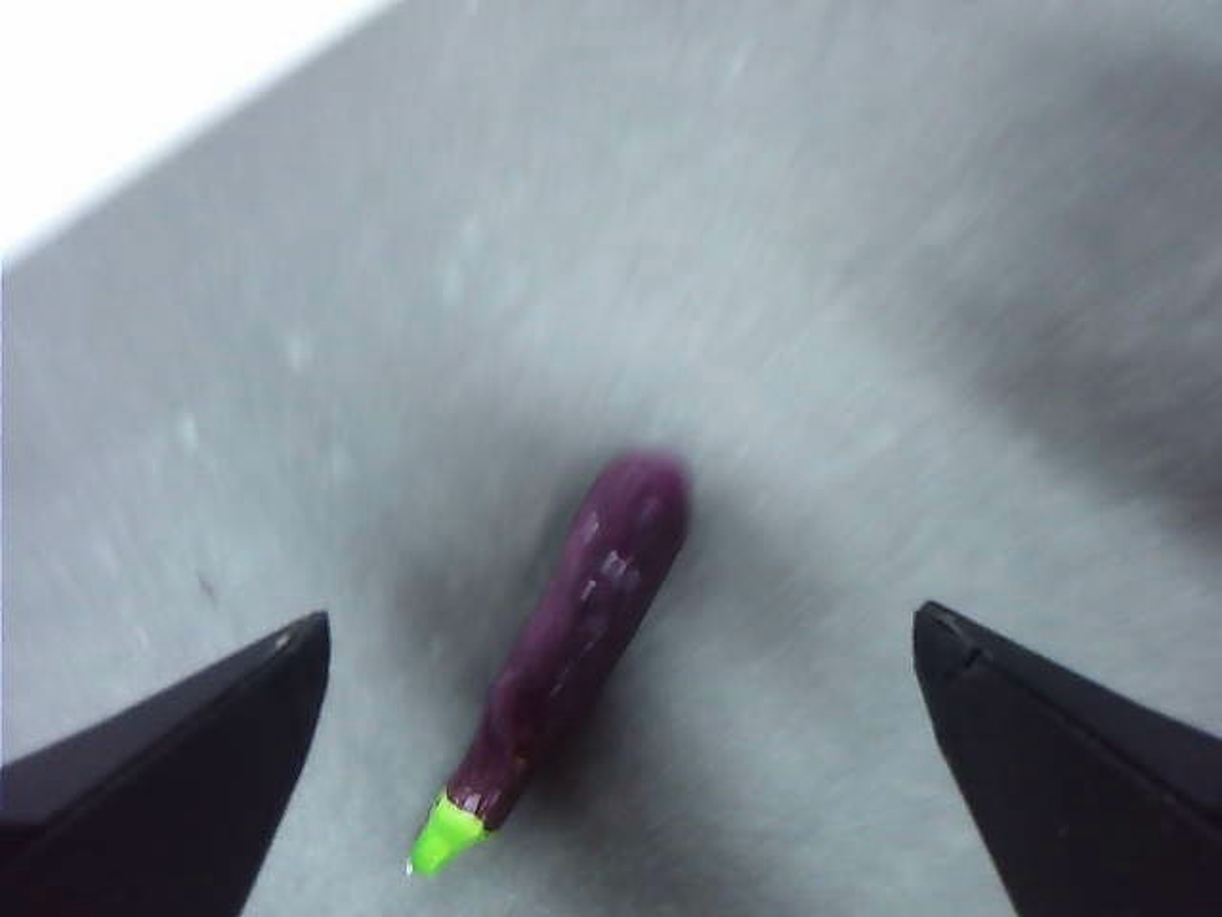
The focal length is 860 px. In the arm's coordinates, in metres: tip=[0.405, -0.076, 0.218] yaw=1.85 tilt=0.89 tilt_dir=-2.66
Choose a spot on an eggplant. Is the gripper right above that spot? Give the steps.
Eggplant: at (571, 642)
Going straight down, the gripper lands at: (768, 808)
Gap right in the picture ≈ -0.061 m
Gap up in the picture ≈ 0.053 m
Picture right, in the arm's axes = (cos(yaw), sin(yaw)) = (cos(1.85), sin(1.85)) = (-0.276, 0.961)
Picture up, in the arm's axes = (-sin(yaw), cos(yaw)) = (-0.961, -0.276)
Move = gap right × picture right + gap up × picture up = -0.061 × (-0.276, 0.961) + 0.053 × (-0.961, -0.276) = (-0.034, -0.073) m
Goal = tip + move = (0.405, -0.076) + (-0.034, -0.073) = (0.371, -0.149) m
Distance to move = √((-0.034)² + (-0.073)²) = 0.081 m
Lined up (within 0.02 m)? 0.081 ≥ 0.02, so no
